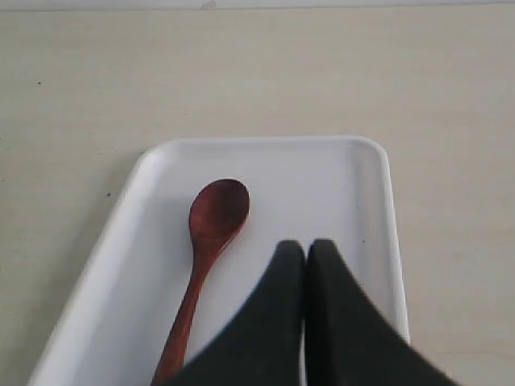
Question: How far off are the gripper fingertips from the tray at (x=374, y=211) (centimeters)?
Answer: 25.7cm

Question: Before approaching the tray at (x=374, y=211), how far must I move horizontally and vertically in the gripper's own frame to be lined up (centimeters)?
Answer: 4.7cm to the right / 10.9cm down

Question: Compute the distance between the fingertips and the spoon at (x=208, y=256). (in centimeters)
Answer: 23.3cm

